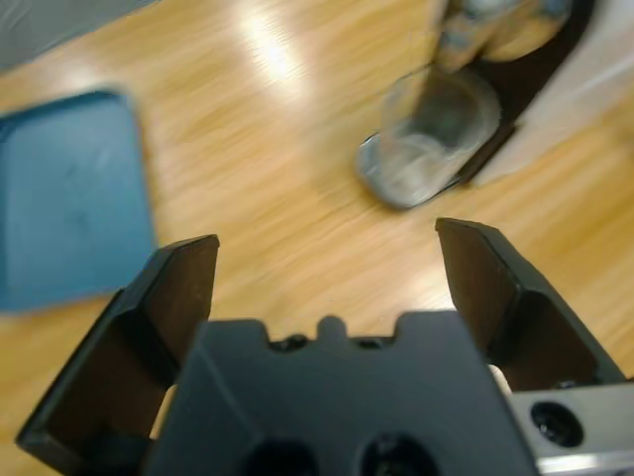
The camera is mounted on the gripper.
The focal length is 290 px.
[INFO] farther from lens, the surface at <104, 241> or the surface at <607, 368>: the surface at <104, 241>
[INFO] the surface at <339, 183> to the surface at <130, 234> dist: 21.0 centimetres
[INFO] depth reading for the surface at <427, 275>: 27.7 centimetres
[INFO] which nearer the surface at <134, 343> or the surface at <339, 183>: the surface at <134, 343>
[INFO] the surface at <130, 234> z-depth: 28.3 centimetres
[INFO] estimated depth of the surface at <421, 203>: 29.6 centimetres
